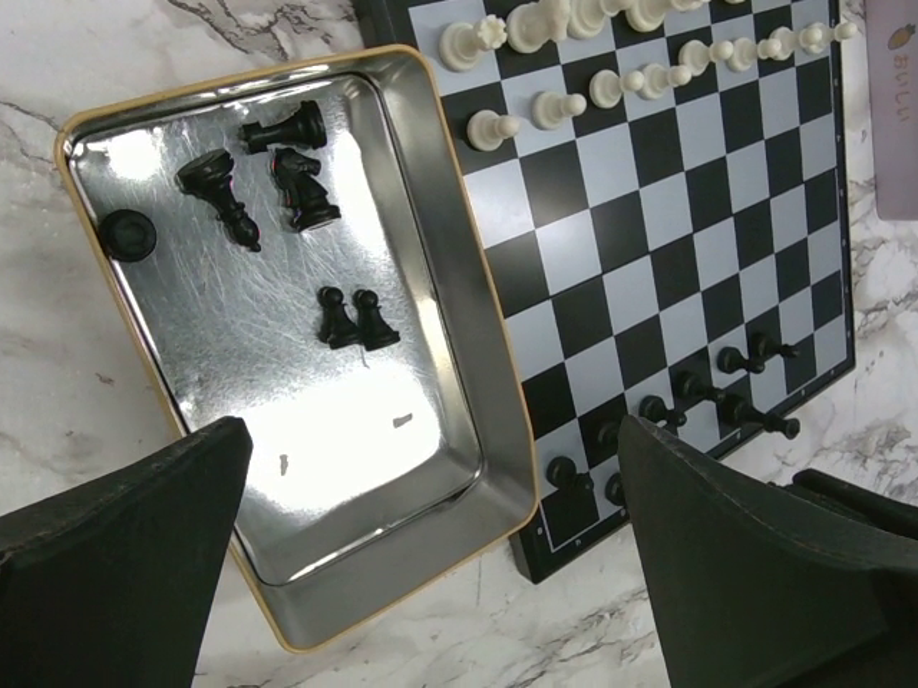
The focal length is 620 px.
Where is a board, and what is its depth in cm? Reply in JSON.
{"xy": [660, 211], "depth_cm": 30.8}
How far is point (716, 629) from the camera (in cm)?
9.4
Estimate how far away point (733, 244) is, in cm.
33.9
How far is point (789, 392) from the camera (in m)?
0.39
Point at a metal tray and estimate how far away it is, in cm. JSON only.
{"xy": [390, 483], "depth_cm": 28.0}
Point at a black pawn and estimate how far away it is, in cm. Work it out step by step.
Position in the image: (340, 330)
Edges: (320, 290), (344, 345)
Span in the image = √((344 - 320)² + (345 - 290)²) = 60 px
Real span ≈ 2.4 cm
Distance from the camera = focal length × real span / span in the image = 620 × 2.4 / 60 = 24.8 cm
